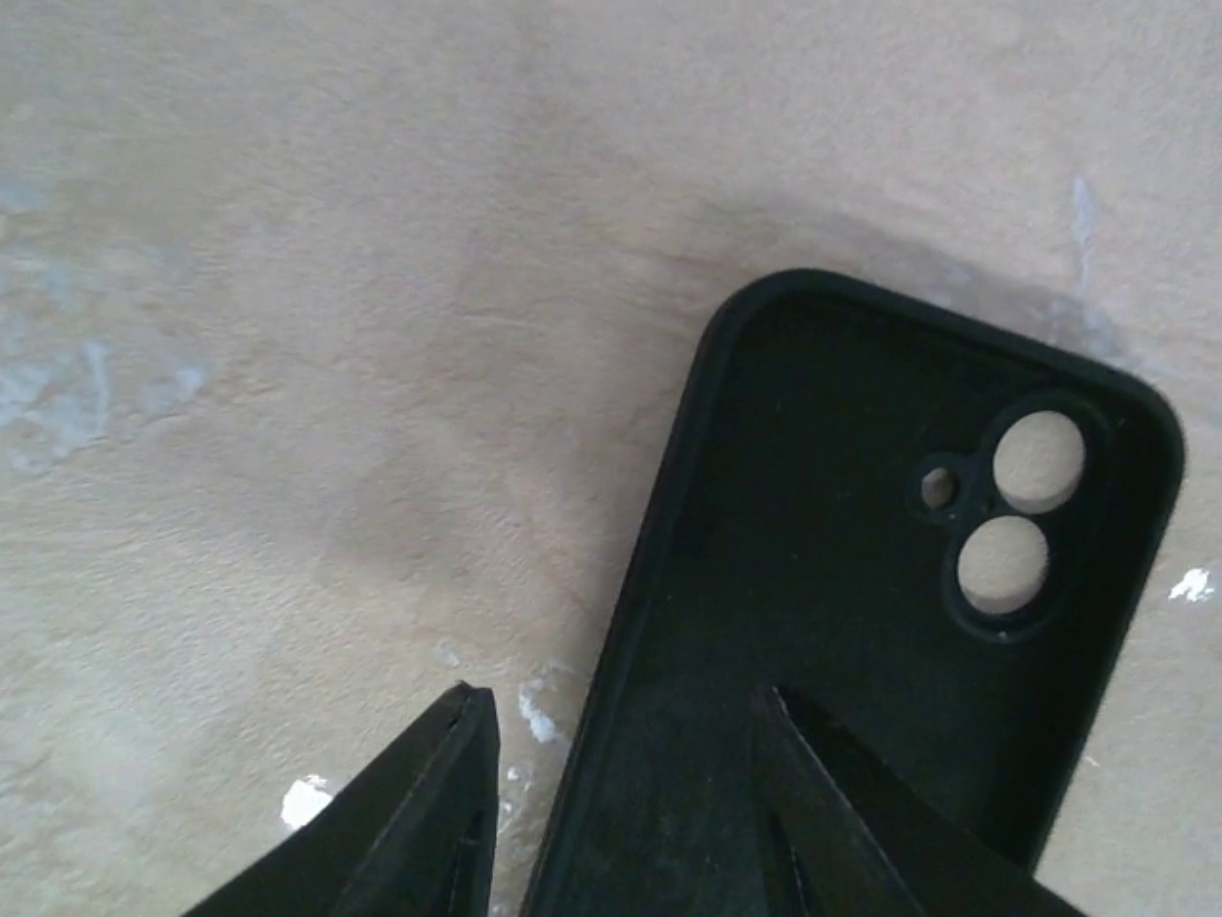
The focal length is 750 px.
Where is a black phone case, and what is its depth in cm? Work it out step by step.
Pixel: (795, 562)
Endpoints: (626, 577), (1088, 724)
Apparent size = sqrt((1088 - 626)^2 + (724 - 577)^2) = 485 px
True size: about 8.1 cm
Depth = focal length * true size / apparent size = 750 * 8.1 / 485 = 12.5 cm
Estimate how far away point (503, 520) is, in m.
0.12
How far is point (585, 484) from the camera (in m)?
0.12
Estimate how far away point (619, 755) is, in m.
0.12
